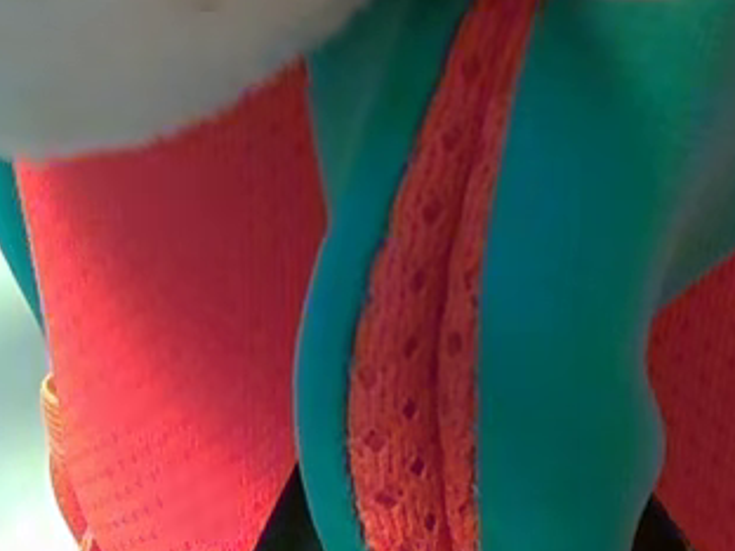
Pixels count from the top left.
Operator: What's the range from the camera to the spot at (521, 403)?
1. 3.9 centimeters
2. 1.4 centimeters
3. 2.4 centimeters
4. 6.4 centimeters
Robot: 4. 6.4 centimeters
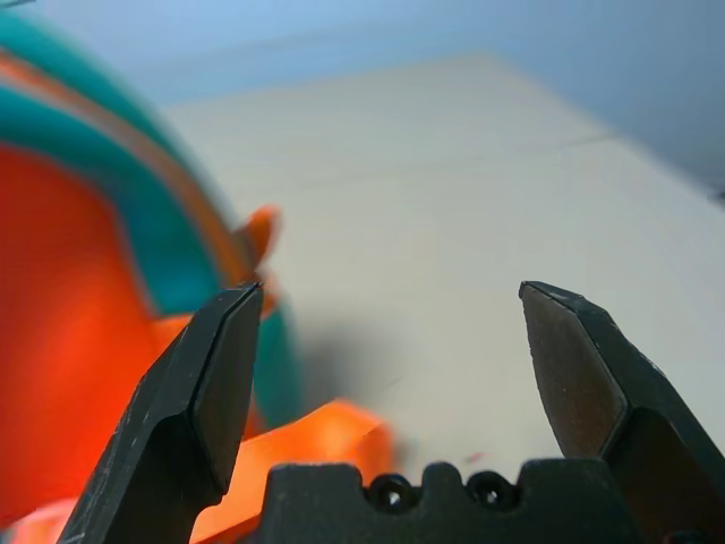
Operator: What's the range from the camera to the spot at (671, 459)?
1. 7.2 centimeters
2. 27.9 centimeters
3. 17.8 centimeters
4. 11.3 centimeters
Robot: 1. 7.2 centimeters
